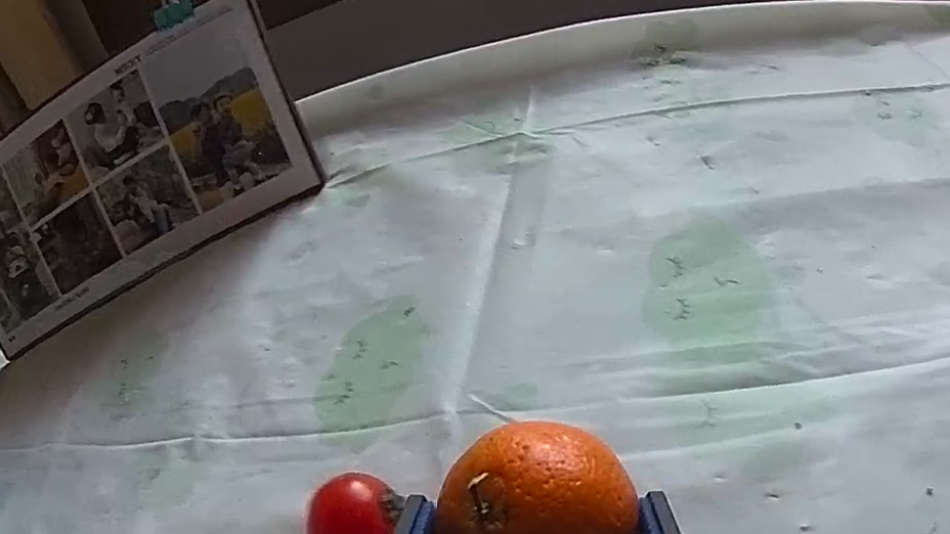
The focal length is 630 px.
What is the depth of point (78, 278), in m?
0.349
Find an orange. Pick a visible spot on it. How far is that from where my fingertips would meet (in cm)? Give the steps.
Where the fingertips would meet: pixel (541, 526), depth ≈ 12.9 cm
Orange: pixel (537, 518), depth ≈ 10.5 cm
Ahead = object depth − fingertip depth = 10.5 − 12.9 = -2.4 cm
Right of the fingertips ≈ -0.1 cm
Down from the fingertips ≈ -0.8 cm
Distance = √(ahead² + right² + down²) = √((-2.4)² + (-0.1)² + (-0.8)²) = 2.5 cm
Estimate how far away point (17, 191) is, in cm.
31.6
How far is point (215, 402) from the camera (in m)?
0.244
